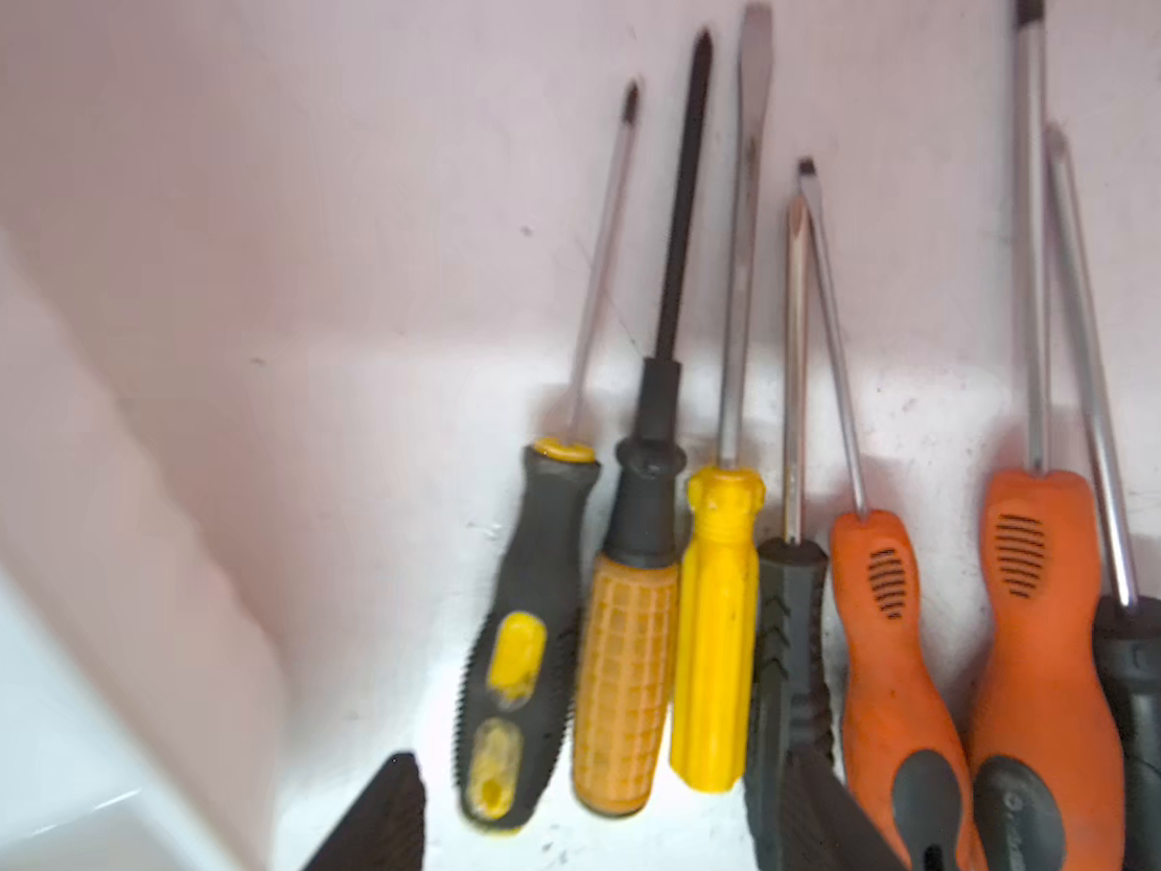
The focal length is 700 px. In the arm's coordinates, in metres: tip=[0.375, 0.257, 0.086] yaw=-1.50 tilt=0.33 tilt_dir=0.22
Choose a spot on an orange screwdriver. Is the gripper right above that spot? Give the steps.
Orange screwdriver: at (904, 749)
Going straight down, the gripper lands at: (634, 616)
Offset right in the picture ~ 0.056 m
Offset up in the picture ~ -0.025 m
Picture right, in the arm's axes = (cos(yaw), sin(yaw)) = (cos(-1.50), sin(-1.50)) = (0.071, -0.997)
Picture up, in the arm's axes = (-sin(yaw), cos(yaw)) = (0.997, 0.071)
Move = offset right * picture right + offset up * picture up = 0.056 * (0.071, -0.997) + (-0.025) * (0.997, 0.071) = (-0.021, -0.058) m
New position = tip + move = (0.375, 0.257) + (-0.021, -0.058) = (0.354, 0.199) m
Distance to move = sqrt((-0.021)**2 + (-0.058)**2) = 0.062 m
Lined up (within 0.02 m)? 0.062 >= 0.02, so no
